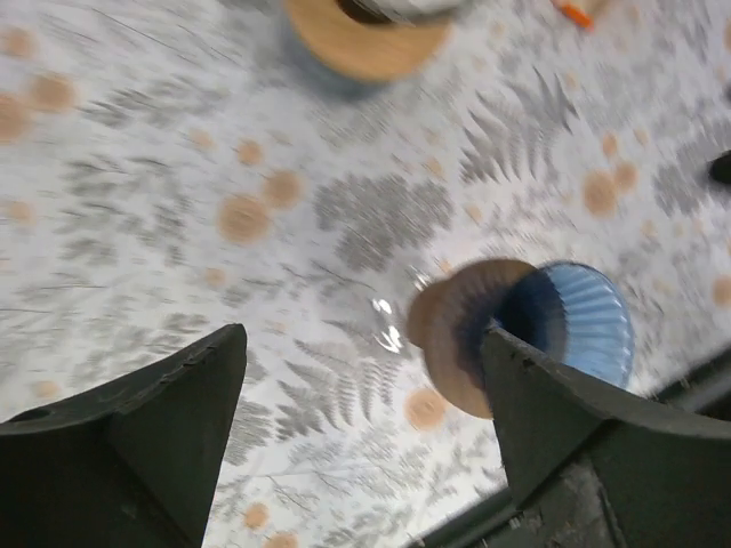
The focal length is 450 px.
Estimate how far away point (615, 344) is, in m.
0.24
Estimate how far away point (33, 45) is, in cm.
31.6
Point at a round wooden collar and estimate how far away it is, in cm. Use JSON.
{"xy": [374, 54], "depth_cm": 28.0}
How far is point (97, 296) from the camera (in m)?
0.33
